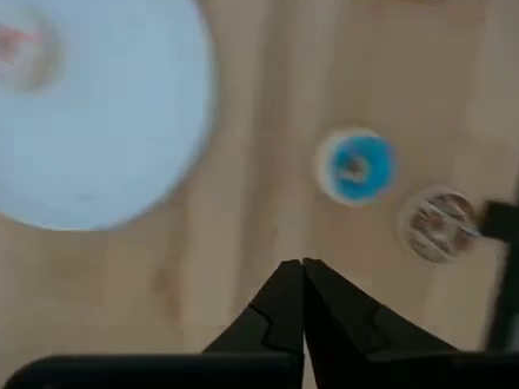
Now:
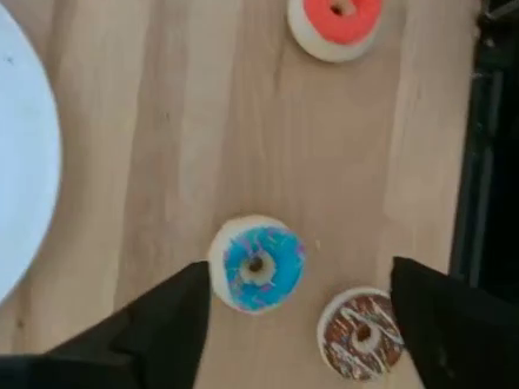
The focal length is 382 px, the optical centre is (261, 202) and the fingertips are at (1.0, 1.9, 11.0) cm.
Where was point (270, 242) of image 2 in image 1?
[366, 148]
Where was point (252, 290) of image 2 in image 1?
[349, 185]
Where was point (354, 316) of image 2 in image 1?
[434, 210]
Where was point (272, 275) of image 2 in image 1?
[366, 176]
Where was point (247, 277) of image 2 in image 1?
[347, 176]
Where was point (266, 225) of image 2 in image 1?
[364, 134]
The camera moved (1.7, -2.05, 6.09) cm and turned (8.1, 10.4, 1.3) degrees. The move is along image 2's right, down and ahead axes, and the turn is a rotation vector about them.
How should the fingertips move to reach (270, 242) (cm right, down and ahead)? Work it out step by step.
In image 1: (366, 148)
Lens distortion: small
With the camera's turn undone = (366, 148) rotated by (-8.1, -10.4, -1.3) degrees = (293, 202)
Parallax in y = 202 - 242 = -40 px
Pixels from centre = 202 - 202 = 0 px
Depth = (focal length * move down - pixels from centre * move ahead) / parallax = (382 * (-2.05) - 0 * 6.09) / (-40) = (-783.1 - 0) / (-40) = -783.1 / (-40) = 19.6 cm
Right of the camera = (x - centre x) * depth / focal length = (270 - 261) * 19.6 / 382 = 0.5 cm
Down from the camera = (y - centre y) * depth / focal length = (242 - 202) * 19.6 / 382 = 2.1 cm
From the fingertips = (right, down, depth) - fingertips = (0.5, 2.1, 19.6) - (1.0, 1.9, 11.0) = (-0.5, 0.2, 8.6) cm
Between the fingers? no
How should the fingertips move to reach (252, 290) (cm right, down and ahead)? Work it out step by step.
In image 1: (349, 185)
Lens distortion: small
With the camera's turn undone = (349, 185) rotated by (-8.1, -10.4, -1.3) degrees = (278, 238)
Parallax in y = 238 - 290 = -52 px
Pixels from centre = 238 - 202 = 36 px
Depth = (focal length * move down - pixels from centre * move ahead) / parallax = (382 * (-2.05) - 36 * 6.09) / (-52) = (-783.1 - 219.24) / (-52) = -1002.34 / (-52) = 19.3 cm
Right of the camera = (x - centre x) * depth / focal length = (252 - 261) * 19.3 / 382 = -0.5 cm
Down from the camera = (y - centre y) * depth / focal length = (290 - 202) * 19.3 / 382 = 4.4 cm
From the fingertips = (right, down, depth) - fingertips = (-0.5, 4.4, 19.3) - (1.0, 1.9, 11.0) = (-1.5, 2.5, 8.3) cm
Between the fingers? no
